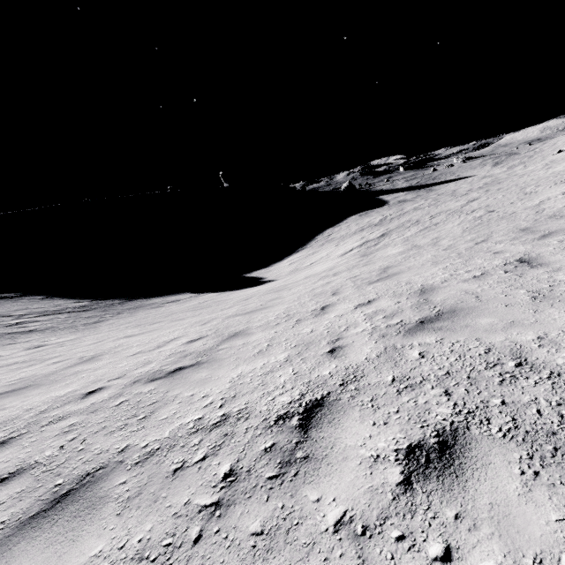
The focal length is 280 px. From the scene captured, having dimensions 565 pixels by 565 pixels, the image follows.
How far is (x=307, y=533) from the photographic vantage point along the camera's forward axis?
162 cm

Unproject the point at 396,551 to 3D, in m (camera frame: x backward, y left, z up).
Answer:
(-1.43, -0.58, -1.36)

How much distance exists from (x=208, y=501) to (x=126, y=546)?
0.54m

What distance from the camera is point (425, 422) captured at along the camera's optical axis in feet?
7.25

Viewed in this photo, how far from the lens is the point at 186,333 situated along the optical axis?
8008mm

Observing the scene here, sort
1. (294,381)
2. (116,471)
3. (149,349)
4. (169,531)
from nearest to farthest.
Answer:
(169,531) → (116,471) → (294,381) → (149,349)

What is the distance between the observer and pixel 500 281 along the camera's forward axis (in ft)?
16.1

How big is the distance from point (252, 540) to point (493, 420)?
1837 mm

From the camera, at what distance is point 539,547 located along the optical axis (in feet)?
4.28

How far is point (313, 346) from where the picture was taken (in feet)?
14.2

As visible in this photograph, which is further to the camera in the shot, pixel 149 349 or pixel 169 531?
pixel 149 349

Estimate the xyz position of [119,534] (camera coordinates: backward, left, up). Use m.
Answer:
(-1.92, 1.11, -1.71)

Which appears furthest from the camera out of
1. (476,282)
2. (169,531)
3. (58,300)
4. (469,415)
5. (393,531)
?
(58,300)

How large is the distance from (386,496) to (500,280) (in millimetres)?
4749

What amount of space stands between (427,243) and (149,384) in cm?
1226

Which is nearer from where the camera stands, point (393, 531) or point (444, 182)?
point (393, 531)

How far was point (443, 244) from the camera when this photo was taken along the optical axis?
10867 millimetres

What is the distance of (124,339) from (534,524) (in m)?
10.1

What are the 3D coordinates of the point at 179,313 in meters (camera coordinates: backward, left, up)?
(-13.65, 4.97, -1.51)

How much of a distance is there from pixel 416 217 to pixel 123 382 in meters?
25.2

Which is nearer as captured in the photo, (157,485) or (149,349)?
(157,485)

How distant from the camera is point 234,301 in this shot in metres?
13.6

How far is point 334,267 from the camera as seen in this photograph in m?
15.7
